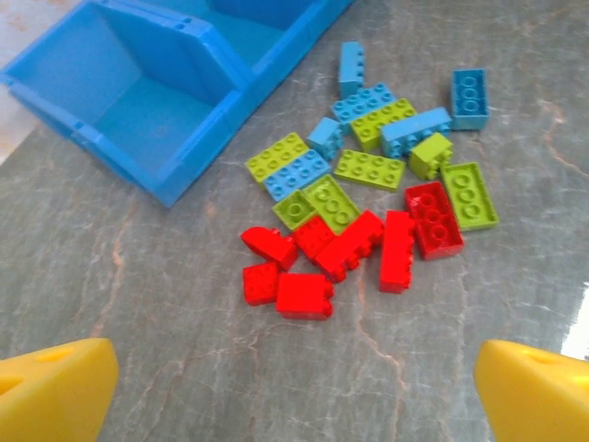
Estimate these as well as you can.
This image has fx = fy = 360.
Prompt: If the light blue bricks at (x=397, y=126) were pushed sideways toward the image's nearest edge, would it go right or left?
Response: right

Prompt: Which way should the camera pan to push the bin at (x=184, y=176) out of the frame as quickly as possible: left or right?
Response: right

